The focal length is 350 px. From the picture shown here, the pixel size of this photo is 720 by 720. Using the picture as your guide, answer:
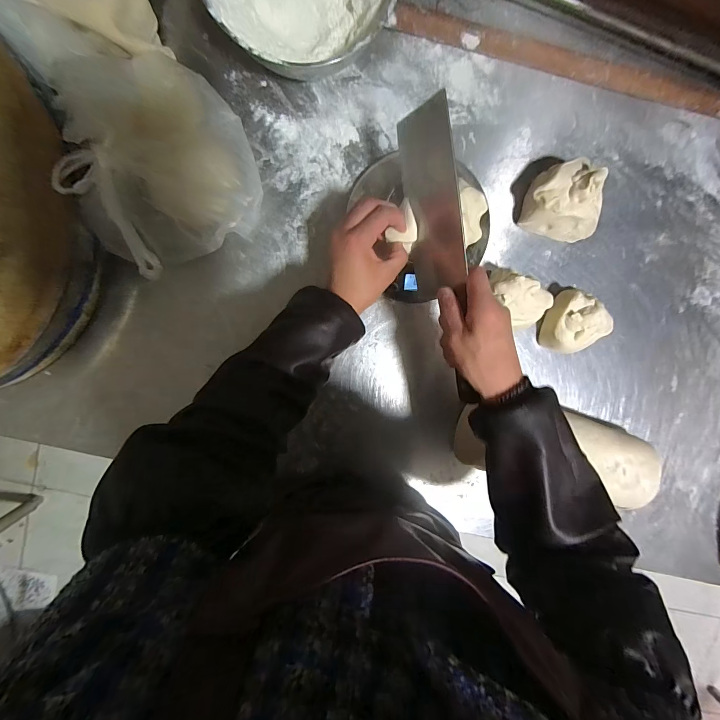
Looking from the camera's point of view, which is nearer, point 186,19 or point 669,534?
point 186,19

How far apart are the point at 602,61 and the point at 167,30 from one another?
1.751 feet

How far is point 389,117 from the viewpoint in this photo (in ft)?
1.503

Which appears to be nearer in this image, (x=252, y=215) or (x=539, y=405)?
(x=539, y=405)

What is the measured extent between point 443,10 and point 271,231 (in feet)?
1.146

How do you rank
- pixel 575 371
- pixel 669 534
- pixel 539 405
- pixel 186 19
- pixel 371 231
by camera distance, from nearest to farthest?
pixel 539 405 → pixel 371 231 → pixel 186 19 → pixel 575 371 → pixel 669 534

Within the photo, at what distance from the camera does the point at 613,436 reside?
19.97 inches

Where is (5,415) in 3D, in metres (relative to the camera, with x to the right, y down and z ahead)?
(-0.466, 0.073, 0.462)

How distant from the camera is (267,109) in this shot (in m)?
0.444

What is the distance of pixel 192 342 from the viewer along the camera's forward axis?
478mm

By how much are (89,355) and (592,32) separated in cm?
77.0

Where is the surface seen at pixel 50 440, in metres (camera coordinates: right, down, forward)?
(-0.419, 0.109, 0.476)

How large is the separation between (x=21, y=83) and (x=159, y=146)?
0.384ft

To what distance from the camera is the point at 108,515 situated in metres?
0.239

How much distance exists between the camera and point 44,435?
0.473m

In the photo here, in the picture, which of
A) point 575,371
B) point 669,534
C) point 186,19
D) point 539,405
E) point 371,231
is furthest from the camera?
point 669,534

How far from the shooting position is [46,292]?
1.214 feet

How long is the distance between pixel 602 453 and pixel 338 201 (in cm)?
50.5

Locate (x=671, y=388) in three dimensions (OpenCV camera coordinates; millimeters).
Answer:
(487, 45, 549)

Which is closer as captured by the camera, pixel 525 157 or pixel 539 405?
pixel 539 405

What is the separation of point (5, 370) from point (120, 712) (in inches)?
15.78

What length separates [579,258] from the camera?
20.15 inches

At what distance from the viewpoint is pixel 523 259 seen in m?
0.505
